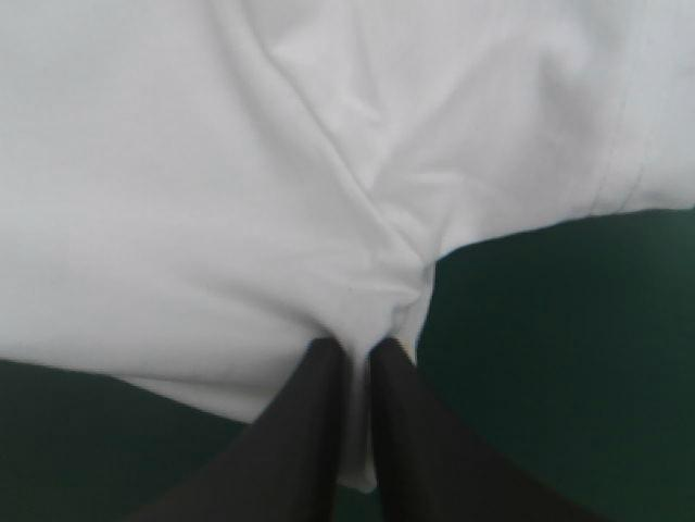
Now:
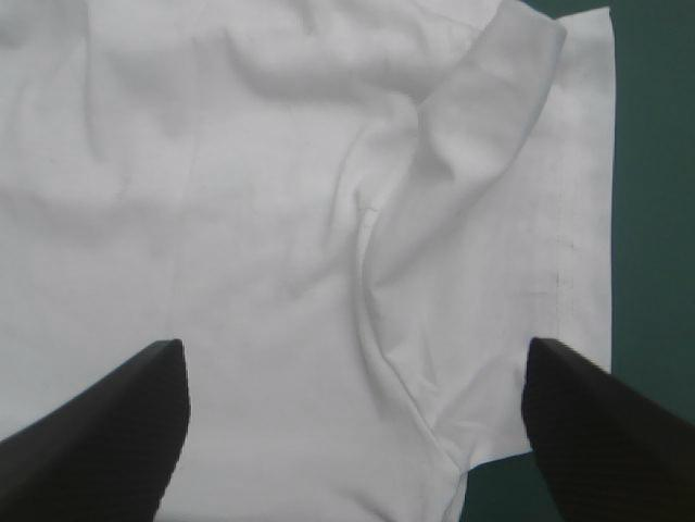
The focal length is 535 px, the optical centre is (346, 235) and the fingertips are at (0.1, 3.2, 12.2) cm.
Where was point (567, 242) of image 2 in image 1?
out of view
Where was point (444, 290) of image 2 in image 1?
out of view
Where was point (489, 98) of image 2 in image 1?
out of view
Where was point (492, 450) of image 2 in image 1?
[481, 227]
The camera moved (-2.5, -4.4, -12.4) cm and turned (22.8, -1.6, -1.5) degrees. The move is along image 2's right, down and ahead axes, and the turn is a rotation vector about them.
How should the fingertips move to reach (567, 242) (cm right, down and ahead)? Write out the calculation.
In image 1: out of view, so can't triangulate
Depth by eye ≈ 23.9 cm
Right of the camera = (x − centre x) × depth / focal length = (567 − 346) × 23.9 / 535 = 9.9 cm
Down from the camera = (y − centre y) × depth / focal length = (242 − 235) × 23.9 / 535 = 0.3 cm
Offset = (right, down, depth) − fingertips = (9.9, 0.3, 23.9) − (0.1, 3.2, 12.2) = (9.8, -2.9, 11.7) cm
Between the fingers? no
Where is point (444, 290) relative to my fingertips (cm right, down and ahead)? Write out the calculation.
In image 1: out of view, so can't triangulate
Depth by eye ≈ 25.0 cm
Right of the camera = (x − centre x) × depth / focal length = (444 − 346) × 25.0 / 535 = 4.6 cm
Down from the camera = (y − centre y) × depth / focal length = (290 − 235) × 25.0 / 535 = 2.6 cm
Offset = (right, down, depth) − fingertips = (4.6, 2.6, 25.0) − (0.1, 3.2, 12.2) = (4.5, -0.6, 12.8) cm
Between the fingers? no
